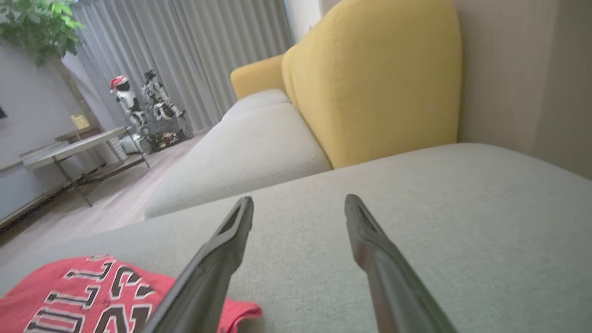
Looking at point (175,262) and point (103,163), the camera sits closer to point (175,262).
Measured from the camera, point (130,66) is 3.18 meters away.
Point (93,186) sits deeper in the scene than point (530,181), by 1.87 meters.
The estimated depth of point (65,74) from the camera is 2.54 meters.
